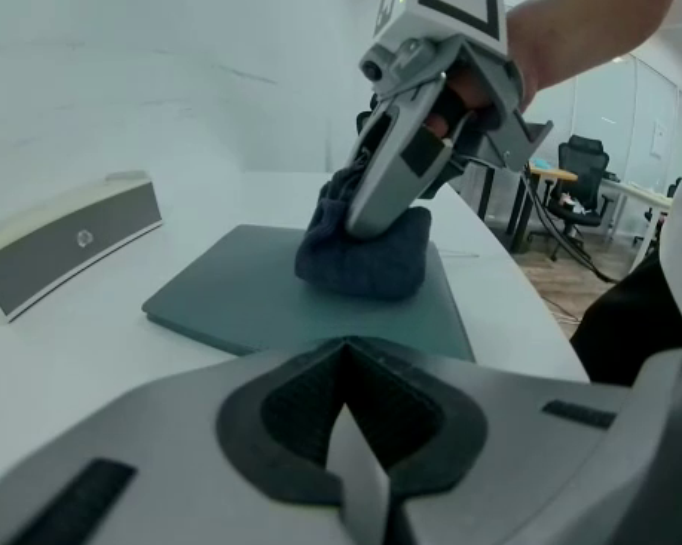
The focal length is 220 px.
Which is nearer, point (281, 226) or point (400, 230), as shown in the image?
point (400, 230)

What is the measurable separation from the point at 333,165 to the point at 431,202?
3.938 feet

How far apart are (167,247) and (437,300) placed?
27.8 cm

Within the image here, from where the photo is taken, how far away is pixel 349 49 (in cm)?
118.7

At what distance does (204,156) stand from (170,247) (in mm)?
339

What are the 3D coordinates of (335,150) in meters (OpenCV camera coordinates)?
(-0.040, -0.798, 1.326)

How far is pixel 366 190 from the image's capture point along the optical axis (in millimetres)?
116

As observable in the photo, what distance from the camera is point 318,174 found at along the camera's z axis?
507 millimetres

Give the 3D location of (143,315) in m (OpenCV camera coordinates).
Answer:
(-0.145, 0.038, 0.136)

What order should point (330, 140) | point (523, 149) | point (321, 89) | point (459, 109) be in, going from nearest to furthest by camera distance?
1. point (459, 109)
2. point (523, 149)
3. point (321, 89)
4. point (330, 140)

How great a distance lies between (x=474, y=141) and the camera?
12.1cm

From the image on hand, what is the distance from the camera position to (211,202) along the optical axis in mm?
341

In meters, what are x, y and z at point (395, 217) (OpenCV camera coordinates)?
(0.031, -0.031, 0.122)

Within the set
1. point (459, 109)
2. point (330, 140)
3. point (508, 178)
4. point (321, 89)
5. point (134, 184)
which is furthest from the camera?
point (508, 178)

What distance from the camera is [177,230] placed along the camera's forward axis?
0.254 meters

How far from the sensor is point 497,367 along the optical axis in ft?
0.355

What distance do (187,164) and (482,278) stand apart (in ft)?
1.823

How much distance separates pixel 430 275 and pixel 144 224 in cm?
35.4

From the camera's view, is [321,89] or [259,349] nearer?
[259,349]

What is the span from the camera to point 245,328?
12.8 cm

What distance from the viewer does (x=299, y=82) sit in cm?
70.9

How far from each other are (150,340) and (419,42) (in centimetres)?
24.2

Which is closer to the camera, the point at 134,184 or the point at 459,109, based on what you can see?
the point at 459,109
